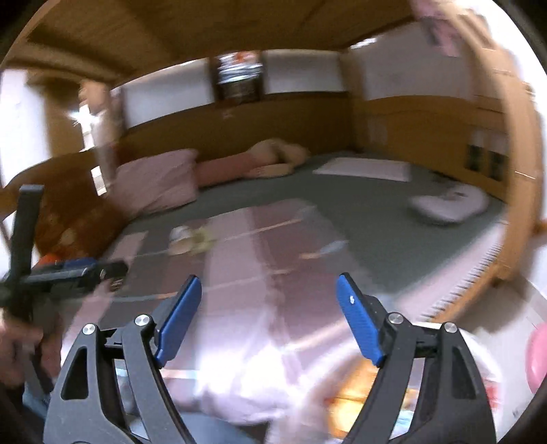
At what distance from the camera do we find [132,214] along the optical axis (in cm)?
89.9

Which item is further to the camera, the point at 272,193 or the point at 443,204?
the point at 272,193

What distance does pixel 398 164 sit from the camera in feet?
3.539

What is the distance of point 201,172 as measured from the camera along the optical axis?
3.732 ft

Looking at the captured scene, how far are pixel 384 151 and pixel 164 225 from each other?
1.461 metres

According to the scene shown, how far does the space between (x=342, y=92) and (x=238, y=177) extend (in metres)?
1.172

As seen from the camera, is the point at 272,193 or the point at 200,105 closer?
the point at 272,193

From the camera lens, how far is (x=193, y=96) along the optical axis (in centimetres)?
130.9

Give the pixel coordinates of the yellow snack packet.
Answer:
(356, 389)

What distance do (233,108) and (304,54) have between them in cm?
76.6

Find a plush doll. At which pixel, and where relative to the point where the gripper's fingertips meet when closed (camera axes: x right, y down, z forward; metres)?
[274,161], offset (0.018, -0.393, 1.060)

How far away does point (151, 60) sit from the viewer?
3.024ft

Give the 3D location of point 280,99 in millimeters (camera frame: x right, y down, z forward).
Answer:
(73, -919, 1391)

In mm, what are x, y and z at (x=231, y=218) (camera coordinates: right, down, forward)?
(-139, -16, 743)

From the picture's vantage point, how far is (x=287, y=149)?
1.215 metres

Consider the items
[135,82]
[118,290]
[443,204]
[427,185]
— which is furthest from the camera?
[135,82]

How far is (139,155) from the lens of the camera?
4.306 feet

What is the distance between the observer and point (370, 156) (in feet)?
4.362

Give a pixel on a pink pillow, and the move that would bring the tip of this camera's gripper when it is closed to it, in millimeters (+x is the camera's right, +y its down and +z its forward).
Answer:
(157, 184), offset (-580, -230, 832)

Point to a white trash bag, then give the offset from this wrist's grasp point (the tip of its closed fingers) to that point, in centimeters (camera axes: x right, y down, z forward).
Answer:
[319,383], offset (6.5, 18.2, 9.0)

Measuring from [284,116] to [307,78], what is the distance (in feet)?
1.335
